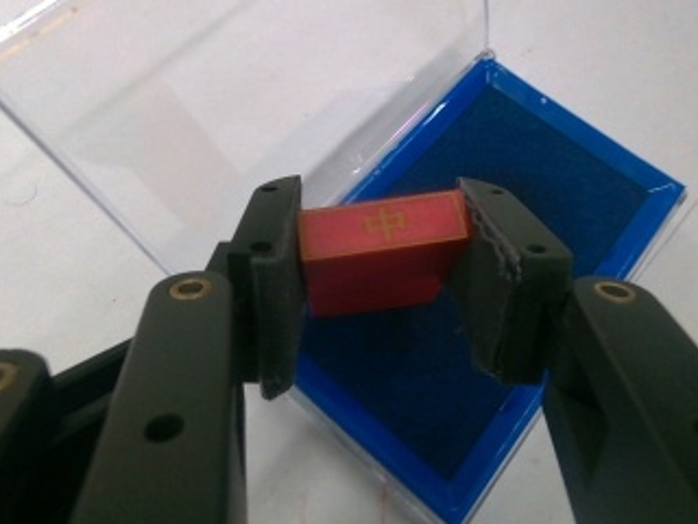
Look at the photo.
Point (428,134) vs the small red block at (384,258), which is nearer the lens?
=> The small red block at (384,258)
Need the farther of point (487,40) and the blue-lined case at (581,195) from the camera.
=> Point (487,40)
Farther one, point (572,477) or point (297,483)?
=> Point (297,483)
